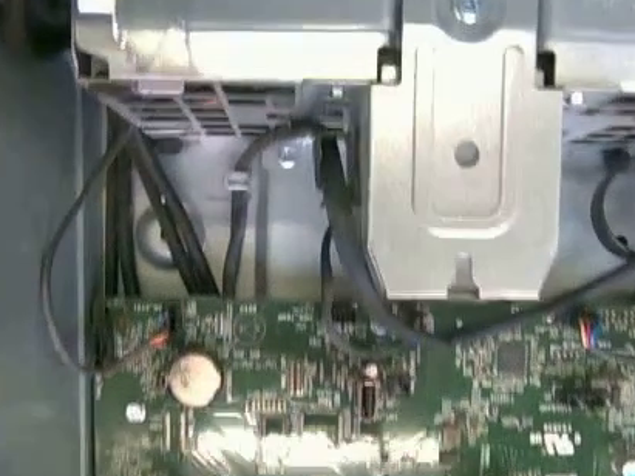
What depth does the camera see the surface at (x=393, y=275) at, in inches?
Around 6.1 inches.
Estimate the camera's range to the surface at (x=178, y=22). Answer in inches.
6.0 inches, roughly.
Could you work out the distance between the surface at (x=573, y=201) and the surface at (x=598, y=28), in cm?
Around 11.1 centimetres, point to point.
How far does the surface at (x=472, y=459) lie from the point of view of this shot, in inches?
Depth: 9.4 inches.
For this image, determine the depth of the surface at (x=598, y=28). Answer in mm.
Close to 158 millimetres.
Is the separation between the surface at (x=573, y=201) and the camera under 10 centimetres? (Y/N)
N
